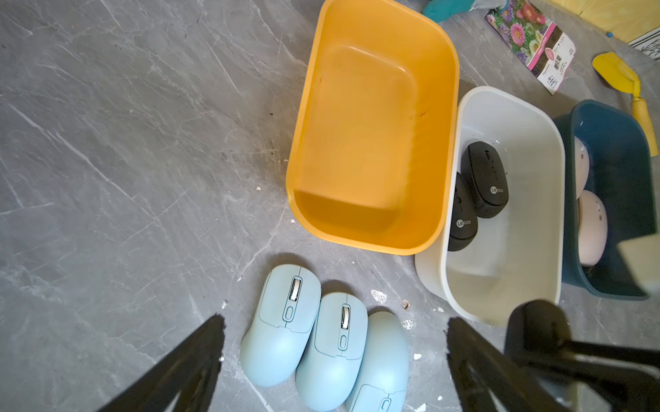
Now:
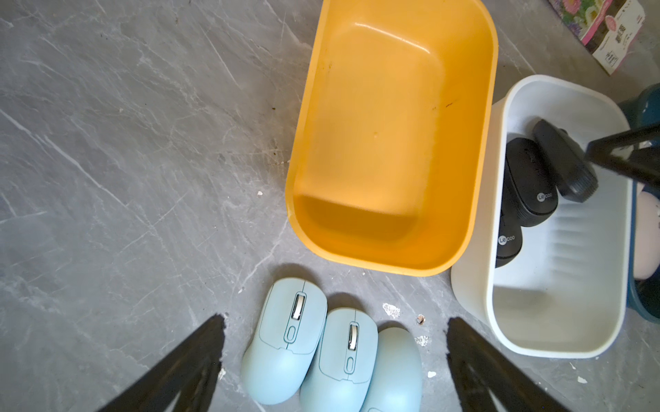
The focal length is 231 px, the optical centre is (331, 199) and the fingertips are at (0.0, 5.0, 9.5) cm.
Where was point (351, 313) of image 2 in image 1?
[343, 296]
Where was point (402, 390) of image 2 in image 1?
[391, 369]
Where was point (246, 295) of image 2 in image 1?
[245, 282]
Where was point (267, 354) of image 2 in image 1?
[266, 333]
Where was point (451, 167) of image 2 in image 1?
[425, 165]
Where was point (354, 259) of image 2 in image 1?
[348, 239]
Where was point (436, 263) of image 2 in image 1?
[416, 244]
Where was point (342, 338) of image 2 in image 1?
[336, 318]
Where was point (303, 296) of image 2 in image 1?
[299, 280]
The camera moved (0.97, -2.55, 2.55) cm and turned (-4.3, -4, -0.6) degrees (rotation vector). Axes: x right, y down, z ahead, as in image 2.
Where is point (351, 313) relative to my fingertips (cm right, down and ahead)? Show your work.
Same point in image 1: (343, 296)
Lens distortion: small
Without the rotation = (343, 296) rotated by (4.3, 4, 0.6) degrees = (358, 277)
Shift in y = 277 − 313 = -36 px
Pixels from centre = 277 − 199 = 78 px
Depth = (focal length × move down − pixels from centre × move ahead) / shift = (231 × (-2.55) − 78 × 2.55) / (-36) = (-589.05 − 198.9) / (-36) = -787.95 / (-36) = 21.9 cm
Right of the camera ≈ 1.9 cm
Down from the camera ≈ 10.1 cm
From the fingertips = (right, down, depth) − fingertips = (1.9, 10.1, 21.9) − (0.0, 5.0, 9.5) = (1.9, 5.1, 12.4) cm
Would closing now pinch that exact spot? no
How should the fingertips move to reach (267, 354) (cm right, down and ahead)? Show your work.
Same point in image 1: (266, 333)
Lens distortion: small
Without the rotation = (266, 333) rotated by (4.3, 4, 0.6) degrees = (284, 308)
Shift in y = 308 − 354 = -46 px
Pixels from centre = 308 − 199 = 109 px
Depth = (focal length × move down − pixels from centre × move ahead) / shift = (231 × (-2.55) − 109 × 2.55) / (-46) = (-589.05 − 277.95) / (-46) = -867 / (-46) = 18.8 cm
Right of the camera ≈ -5.3 cm
Down from the camera ≈ 11.8 cm
From the fingertips = (right, down, depth) − fingertips = (-5.3, 11.8, 18.8) − (0.0, 5.0, 9.5) = (-5.3, 6.8, 9.3) cm
Would closing now pinch that exact spot? no
